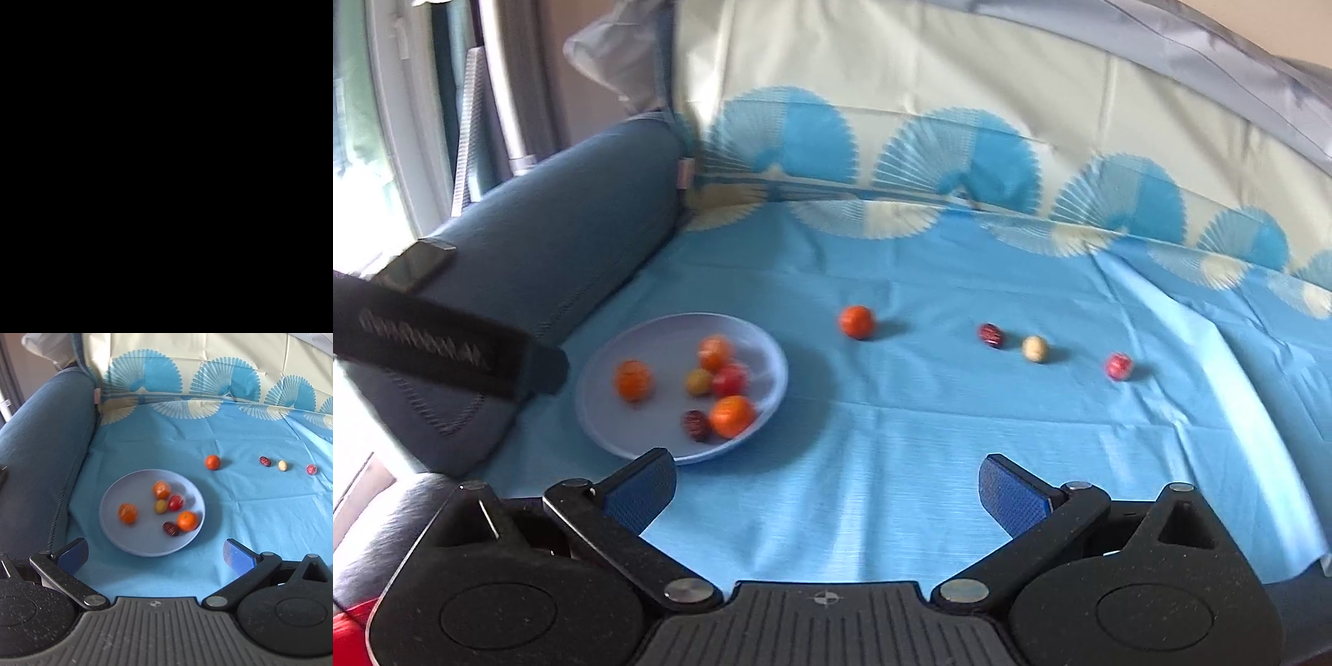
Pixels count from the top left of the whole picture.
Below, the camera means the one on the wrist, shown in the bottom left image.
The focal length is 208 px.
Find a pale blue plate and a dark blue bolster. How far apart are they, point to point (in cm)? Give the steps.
Pale blue plate: pixel (119, 534), depth ≈ 36.1 cm
Dark blue bolster: pixel (32, 471), depth ≈ 31.8 cm
Difference in the image plane ≈ 18.9 cm
Depth difference = 36.1 - 31.8 = 4.3 cm
Total distance = √(difference in the image plane² + depth difference²) = √(18.9² + 4.3²) = 19.4 cm
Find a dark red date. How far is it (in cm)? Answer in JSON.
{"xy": [265, 462], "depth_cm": 48.5}
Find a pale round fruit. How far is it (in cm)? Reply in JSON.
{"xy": [282, 465], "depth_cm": 46.8}
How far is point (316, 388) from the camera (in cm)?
59.5
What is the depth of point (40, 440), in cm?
36.0
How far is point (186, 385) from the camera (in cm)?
63.7
